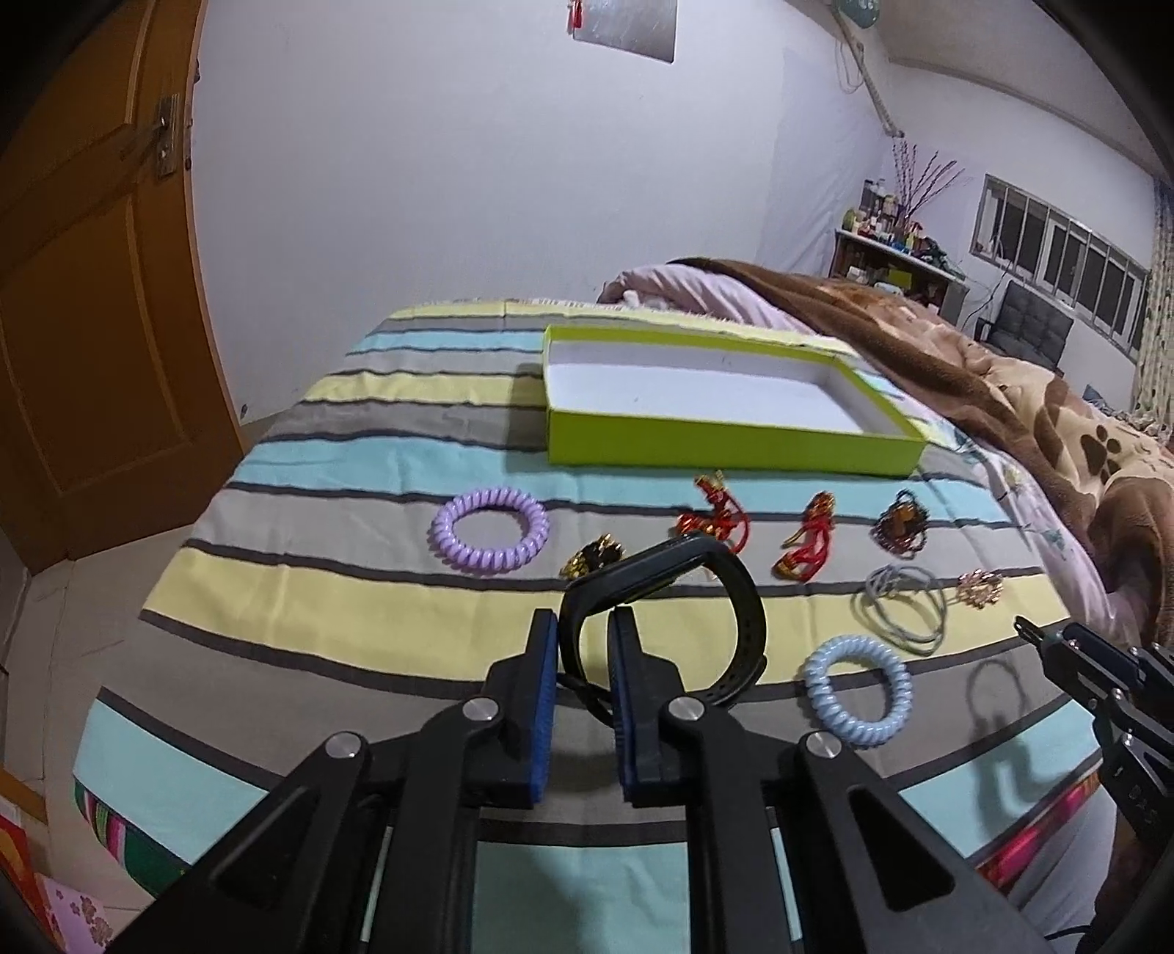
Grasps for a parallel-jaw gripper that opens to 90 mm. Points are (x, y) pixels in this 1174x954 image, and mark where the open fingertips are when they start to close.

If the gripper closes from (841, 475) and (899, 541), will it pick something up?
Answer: No

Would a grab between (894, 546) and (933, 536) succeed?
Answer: No

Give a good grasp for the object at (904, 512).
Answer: [[876, 492], [929, 561]]

